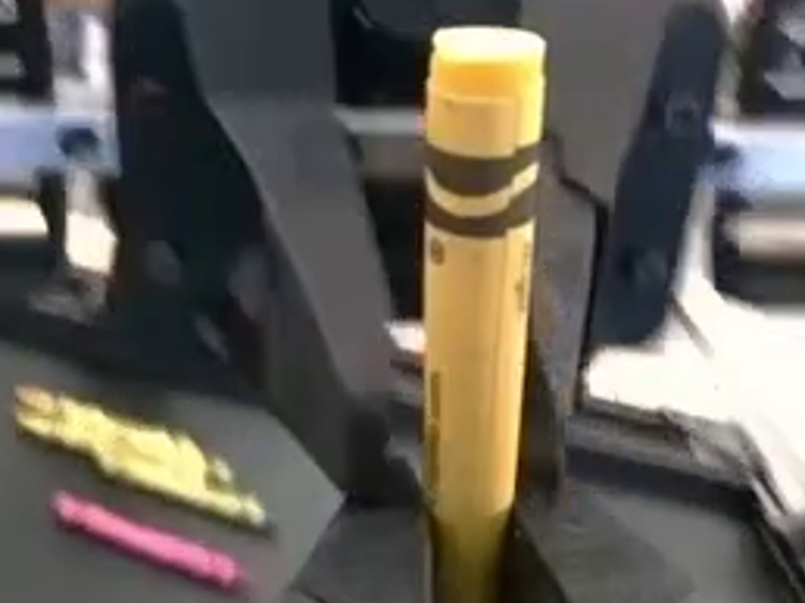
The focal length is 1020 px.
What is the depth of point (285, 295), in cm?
11.9
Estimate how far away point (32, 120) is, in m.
0.154
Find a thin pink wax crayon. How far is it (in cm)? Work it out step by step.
Position in the image: (92, 520)
Edge pixels: (53, 506), (245, 580)
Apparent size = √((245 − 53)² + (580 − 506)²) = 206 px
Actual size ≈ 8.7 cm
Distance = focal length × actual size ÷ apparent size = 1020 × 8.7 ÷ 206 = 43.1 cm
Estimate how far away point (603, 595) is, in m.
0.079
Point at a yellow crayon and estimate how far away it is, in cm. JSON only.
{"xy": [485, 70], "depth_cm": 7.5}
